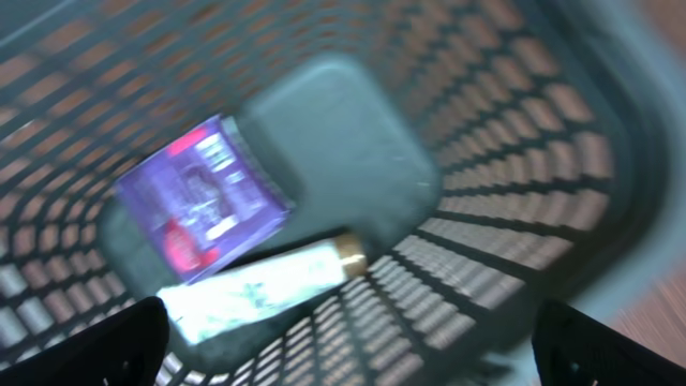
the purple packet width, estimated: 5 in
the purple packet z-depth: 13 in
